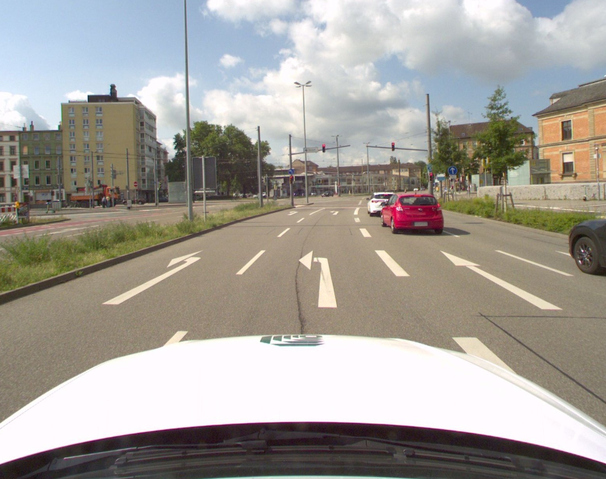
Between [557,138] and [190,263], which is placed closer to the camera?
[190,263]

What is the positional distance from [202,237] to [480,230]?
10.0m

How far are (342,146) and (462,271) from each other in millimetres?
32008

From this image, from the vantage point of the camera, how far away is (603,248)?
692cm

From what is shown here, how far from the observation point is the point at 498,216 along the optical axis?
1834 cm

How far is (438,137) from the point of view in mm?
28996

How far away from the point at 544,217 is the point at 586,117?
144ft

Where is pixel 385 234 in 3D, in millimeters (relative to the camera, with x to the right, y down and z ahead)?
(2783, -198, 13284)

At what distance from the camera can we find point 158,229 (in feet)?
43.5

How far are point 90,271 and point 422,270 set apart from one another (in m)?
6.42

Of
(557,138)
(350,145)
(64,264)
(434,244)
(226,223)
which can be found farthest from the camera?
(557,138)

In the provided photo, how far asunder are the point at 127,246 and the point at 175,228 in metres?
4.22

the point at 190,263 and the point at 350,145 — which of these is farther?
the point at 350,145

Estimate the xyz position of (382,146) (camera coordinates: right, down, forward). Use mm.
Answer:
(7929, -9263, 37622)

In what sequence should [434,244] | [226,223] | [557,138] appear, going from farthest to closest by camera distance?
[557,138] → [226,223] → [434,244]

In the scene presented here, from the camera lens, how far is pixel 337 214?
77.9ft

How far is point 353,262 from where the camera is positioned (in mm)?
8272

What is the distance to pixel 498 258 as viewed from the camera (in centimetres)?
865

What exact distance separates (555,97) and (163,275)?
2435 inches

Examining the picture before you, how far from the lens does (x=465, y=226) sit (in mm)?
15853

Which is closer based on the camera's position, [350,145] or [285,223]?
[285,223]

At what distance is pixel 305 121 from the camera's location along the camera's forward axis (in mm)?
44700

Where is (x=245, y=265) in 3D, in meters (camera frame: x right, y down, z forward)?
(-1.21, 0.51, 7.99)
